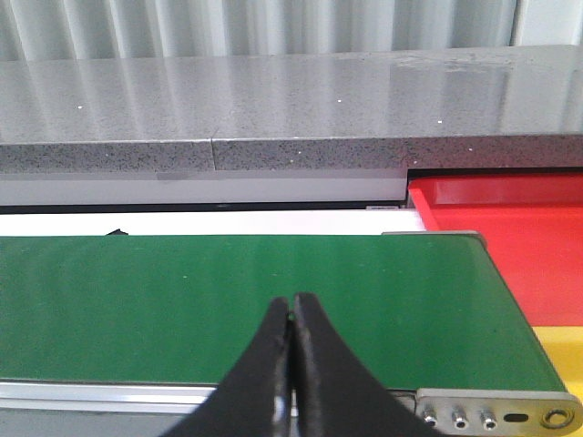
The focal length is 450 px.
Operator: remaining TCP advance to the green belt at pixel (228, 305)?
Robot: The forward offset of the green belt at pixel (228, 305) from the gripper's fingertips along the tool axis is 0.151 metres.
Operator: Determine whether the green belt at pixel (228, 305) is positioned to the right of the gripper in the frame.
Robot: No.
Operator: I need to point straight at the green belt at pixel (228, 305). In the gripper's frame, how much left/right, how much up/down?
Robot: To line the gripper up with the green belt at pixel (228, 305) in its own frame, it should move 0.043 metres left and 0.089 metres down.
